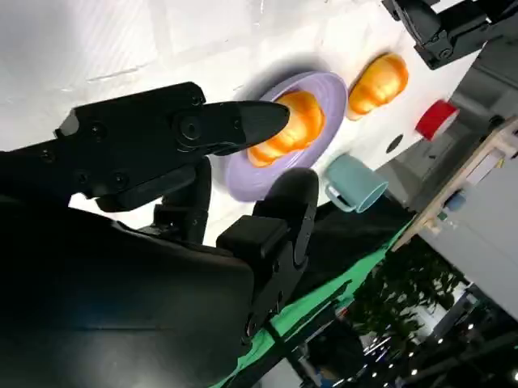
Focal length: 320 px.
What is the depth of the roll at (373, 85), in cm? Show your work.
Physical size ≈ 6.1 cm
Opposite edges: (360, 72), (390, 102)
Size in the image = √((390 − 360)² + (102 − 72)²) = 42 px
Distance from the camera = focal length × physical size / size in the image = 320 × 6.1 / 42 = 46.5 cm
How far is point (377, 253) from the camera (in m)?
1.160
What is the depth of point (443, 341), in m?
4.109
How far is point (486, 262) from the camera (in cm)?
239.6
